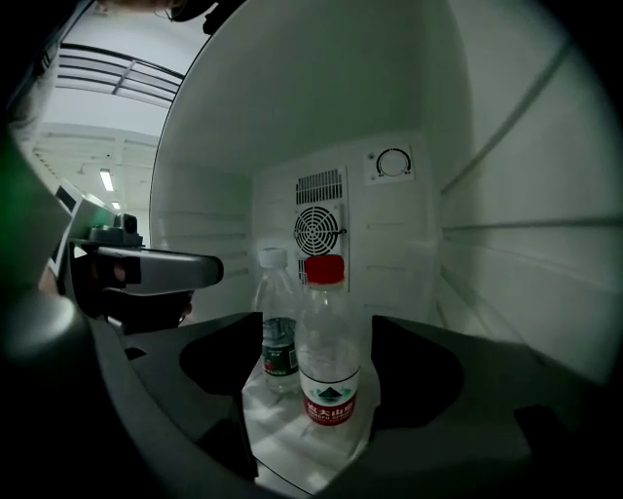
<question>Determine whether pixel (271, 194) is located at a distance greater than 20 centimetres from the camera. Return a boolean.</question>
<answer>True</answer>
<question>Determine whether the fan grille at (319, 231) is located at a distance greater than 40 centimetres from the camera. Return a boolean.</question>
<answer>False</answer>
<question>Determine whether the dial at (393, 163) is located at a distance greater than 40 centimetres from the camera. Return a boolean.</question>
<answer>False</answer>
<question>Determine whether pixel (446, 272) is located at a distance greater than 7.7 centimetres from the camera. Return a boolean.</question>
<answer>True</answer>
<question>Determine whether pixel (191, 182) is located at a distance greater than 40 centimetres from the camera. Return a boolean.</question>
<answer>False</answer>
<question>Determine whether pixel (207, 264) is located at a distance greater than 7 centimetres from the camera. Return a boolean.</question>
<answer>True</answer>
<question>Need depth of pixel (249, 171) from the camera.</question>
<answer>28 centimetres.</answer>
